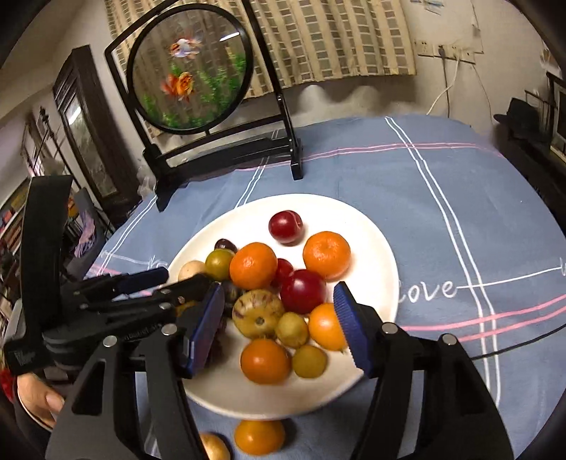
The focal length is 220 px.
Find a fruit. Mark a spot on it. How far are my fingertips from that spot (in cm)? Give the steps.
Where the fingertips would meet: at (282, 290), depth ≈ 12.9 cm
Fruit: at (327, 254), depth ≈ 18.8 cm
Ahead = object depth − fingertip depth = 18.8 − 12.9 = 5.9 cm
Right of the fingertips ≈ 4.0 cm
Down from the fingertips ≈ -1.6 cm
Straight-line distance = √(ahead² + right² + down²) = √(5.9² + 4.0² + (-1.6)²) = 7.3 cm
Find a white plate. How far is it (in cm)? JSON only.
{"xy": [221, 389], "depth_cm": 14.3}
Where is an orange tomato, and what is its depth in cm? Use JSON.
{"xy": [325, 329], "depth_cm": 14.5}
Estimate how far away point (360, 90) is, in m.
0.79
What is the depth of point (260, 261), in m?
0.18
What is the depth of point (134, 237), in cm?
40.6
